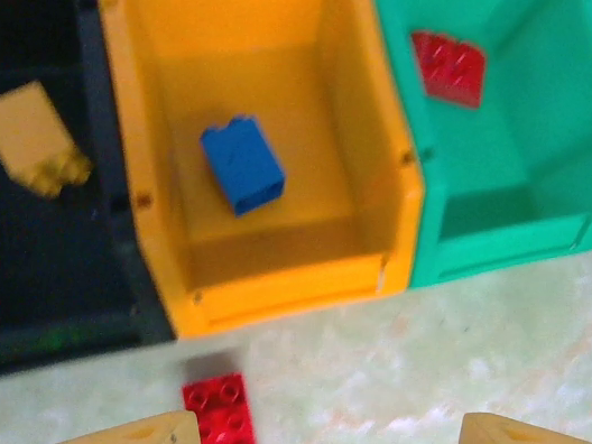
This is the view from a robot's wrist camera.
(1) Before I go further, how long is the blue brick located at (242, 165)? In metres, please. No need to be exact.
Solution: The span of the blue brick located at (242, 165) along its longest direction is 0.05 m.
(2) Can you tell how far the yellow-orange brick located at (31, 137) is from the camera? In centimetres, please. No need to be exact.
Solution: The yellow-orange brick located at (31, 137) sits 21 cm from the camera.
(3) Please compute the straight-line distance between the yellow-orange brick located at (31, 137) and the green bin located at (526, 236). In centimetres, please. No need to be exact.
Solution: From the yellow-orange brick located at (31, 137) to the green bin located at (526, 236) it is 26 cm.
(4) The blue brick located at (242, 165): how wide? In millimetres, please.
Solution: Measured across, the blue brick located at (242, 165) comes to 33 mm.
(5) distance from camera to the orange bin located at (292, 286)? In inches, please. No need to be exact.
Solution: The depth of the orange bin located at (292, 286) is 8 in.
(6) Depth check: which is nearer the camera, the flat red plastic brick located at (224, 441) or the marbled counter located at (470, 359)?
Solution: Of the two, the flat red plastic brick located at (224, 441) and the marbled counter located at (470, 359), the one nearest the camera is the flat red plastic brick.
